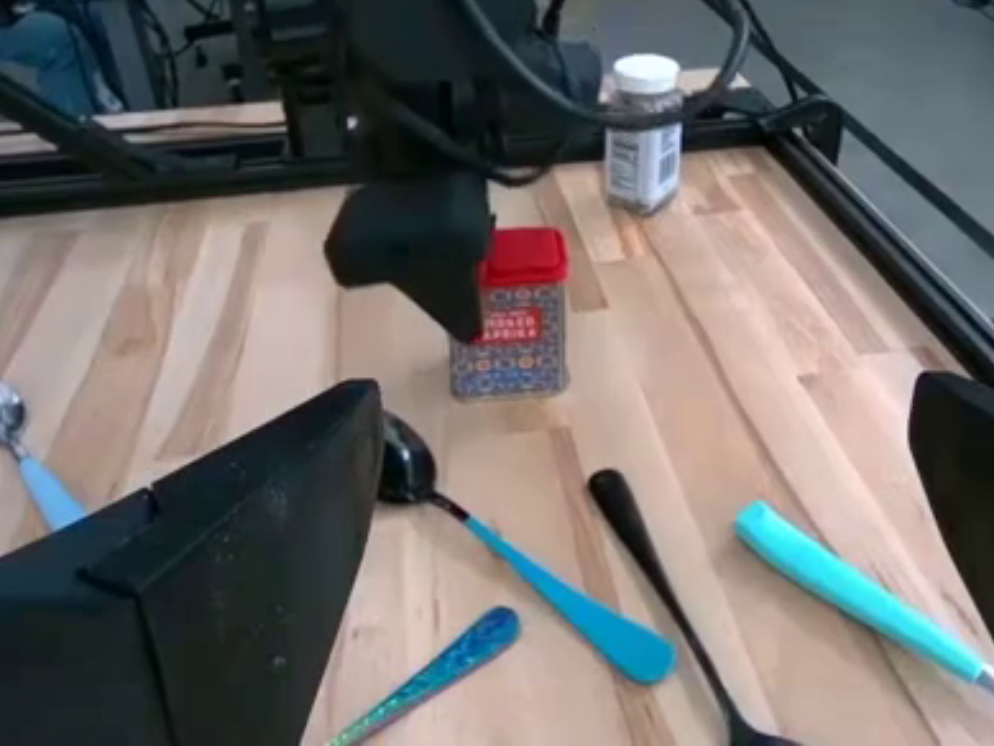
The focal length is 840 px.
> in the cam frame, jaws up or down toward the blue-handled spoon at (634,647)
down
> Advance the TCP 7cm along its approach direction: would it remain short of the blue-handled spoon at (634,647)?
yes
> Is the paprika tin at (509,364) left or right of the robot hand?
left
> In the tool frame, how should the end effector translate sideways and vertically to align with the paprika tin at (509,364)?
left 5.3cm / down 14.0cm
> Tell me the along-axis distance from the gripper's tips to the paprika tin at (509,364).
30.2cm
